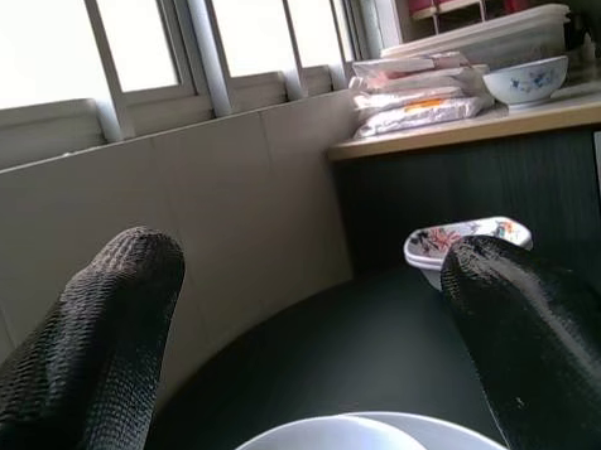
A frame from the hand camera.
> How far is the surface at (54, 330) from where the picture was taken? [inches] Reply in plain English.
From where the picture was taken, the surface at (54, 330) is about 2.6 inches away.
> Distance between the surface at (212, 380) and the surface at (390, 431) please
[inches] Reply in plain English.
The surface at (212, 380) and the surface at (390, 431) are 10.5 inches apart.
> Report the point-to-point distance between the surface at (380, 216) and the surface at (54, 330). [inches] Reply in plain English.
The 3D distance between the surface at (380, 216) and the surface at (54, 330) comes to 30.8 inches.
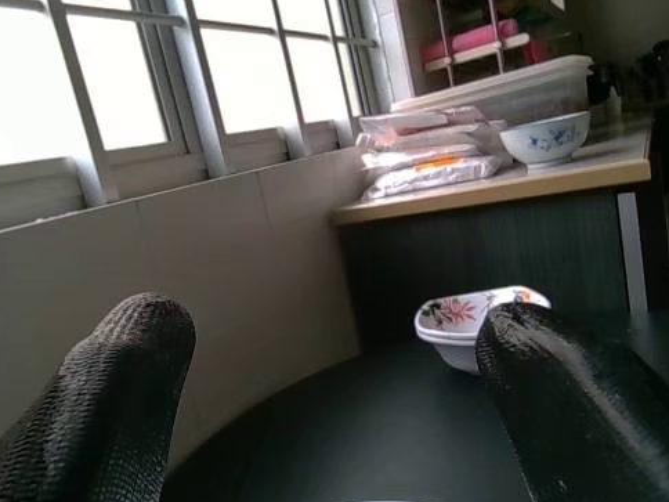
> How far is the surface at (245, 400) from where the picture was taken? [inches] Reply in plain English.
From where the picture was taken, the surface at (245, 400) is about 24.4 inches away.
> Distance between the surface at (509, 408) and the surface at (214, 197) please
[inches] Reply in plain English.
The surface at (509, 408) and the surface at (214, 197) are 22.2 inches apart.
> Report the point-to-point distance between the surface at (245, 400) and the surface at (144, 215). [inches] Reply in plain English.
The 3D distance between the surface at (245, 400) and the surface at (144, 215) comes to 9.2 inches.
